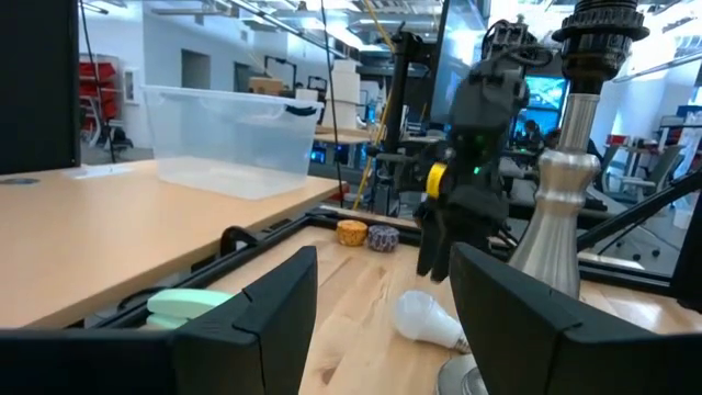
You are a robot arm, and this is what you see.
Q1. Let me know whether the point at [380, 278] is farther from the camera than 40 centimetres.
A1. Yes.

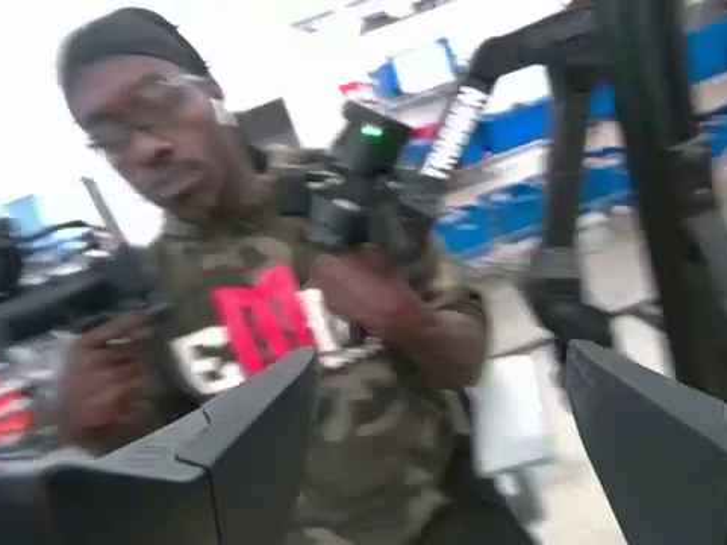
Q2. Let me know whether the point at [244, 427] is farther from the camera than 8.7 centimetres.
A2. No.

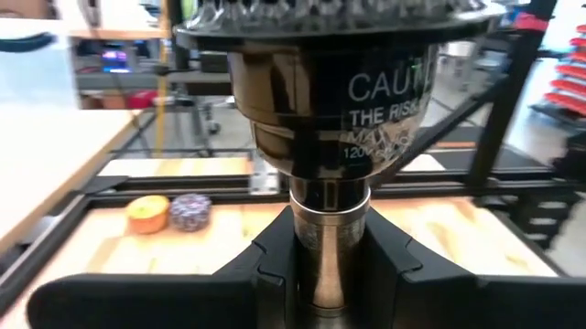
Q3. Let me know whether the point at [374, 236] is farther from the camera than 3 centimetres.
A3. Yes.

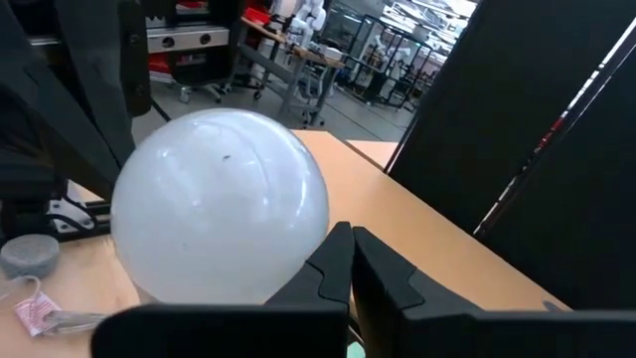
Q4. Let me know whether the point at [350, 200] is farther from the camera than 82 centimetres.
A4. Yes.

